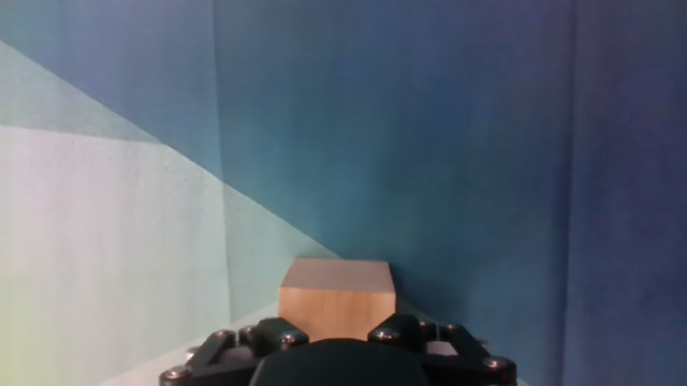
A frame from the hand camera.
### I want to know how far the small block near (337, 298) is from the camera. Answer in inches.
Approx. 8.2 in

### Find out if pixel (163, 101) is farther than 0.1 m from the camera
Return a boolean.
True

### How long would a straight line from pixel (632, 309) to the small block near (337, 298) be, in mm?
Approx. 195 mm

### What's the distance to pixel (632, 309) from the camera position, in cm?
Approx. 29.1 cm

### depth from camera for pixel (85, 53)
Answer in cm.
Approx. 28.3 cm

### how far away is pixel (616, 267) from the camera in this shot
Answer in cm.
Approx. 28.8 cm

